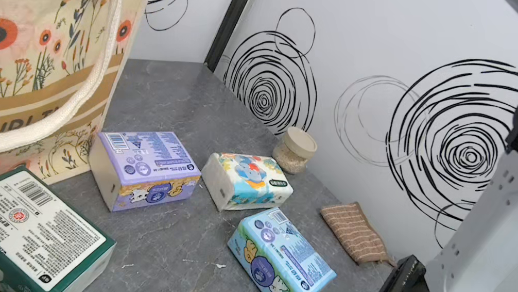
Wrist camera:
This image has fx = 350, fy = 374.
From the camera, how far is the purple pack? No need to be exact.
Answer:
The purple pack sits about 0.49 m away.
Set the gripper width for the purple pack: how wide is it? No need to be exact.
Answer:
It measures about 0.14 m.
